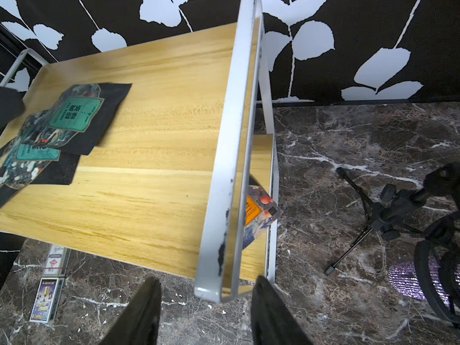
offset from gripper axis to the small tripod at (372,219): 25.9 cm right / 12.2 cm down
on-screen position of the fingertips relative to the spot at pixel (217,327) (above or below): above
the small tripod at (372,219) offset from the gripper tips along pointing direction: 18.9 cm
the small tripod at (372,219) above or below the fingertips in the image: above
